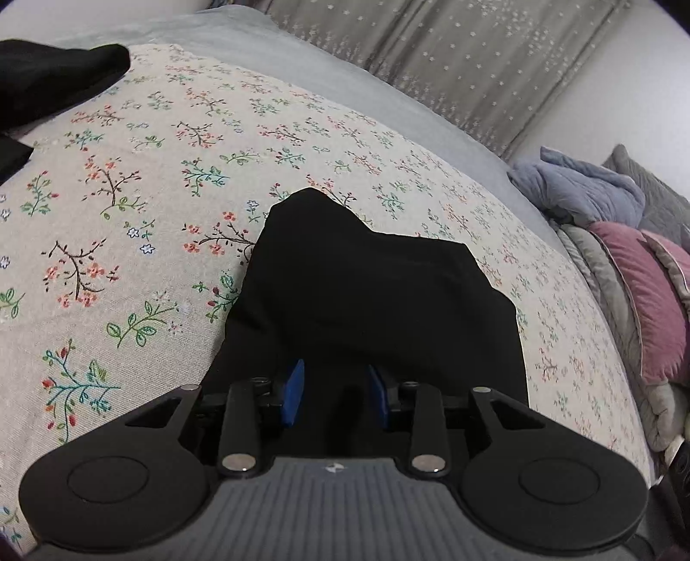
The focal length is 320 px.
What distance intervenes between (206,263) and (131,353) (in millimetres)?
79

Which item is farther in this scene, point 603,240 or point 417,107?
point 417,107

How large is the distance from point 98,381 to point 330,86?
0.690 m

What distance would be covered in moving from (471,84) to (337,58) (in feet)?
4.457

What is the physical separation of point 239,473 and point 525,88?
258.1 centimetres

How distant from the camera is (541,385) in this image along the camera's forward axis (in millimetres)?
279

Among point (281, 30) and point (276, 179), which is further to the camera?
point (281, 30)

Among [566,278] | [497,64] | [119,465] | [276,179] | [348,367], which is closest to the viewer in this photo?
[119,465]

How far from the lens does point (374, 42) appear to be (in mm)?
1620

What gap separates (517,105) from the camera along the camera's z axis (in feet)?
5.761

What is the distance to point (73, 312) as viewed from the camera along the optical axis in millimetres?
131

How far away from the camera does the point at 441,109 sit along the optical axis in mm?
1923

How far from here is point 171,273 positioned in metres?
0.180

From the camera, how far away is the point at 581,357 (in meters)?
0.384

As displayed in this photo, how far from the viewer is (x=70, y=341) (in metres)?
0.122

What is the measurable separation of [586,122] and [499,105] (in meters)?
0.666

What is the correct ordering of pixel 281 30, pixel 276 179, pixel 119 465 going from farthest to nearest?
pixel 281 30
pixel 276 179
pixel 119 465

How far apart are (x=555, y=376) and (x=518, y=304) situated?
0.344ft

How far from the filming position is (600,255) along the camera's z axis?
709 millimetres

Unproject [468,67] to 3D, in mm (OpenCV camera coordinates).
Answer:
(901, -1538, 1639)

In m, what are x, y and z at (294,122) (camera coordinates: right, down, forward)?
(-0.056, -0.226, 0.378)

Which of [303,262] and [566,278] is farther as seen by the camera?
[566,278]

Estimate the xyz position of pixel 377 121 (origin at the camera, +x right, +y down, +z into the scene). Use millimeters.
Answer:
(77, -325, 541)
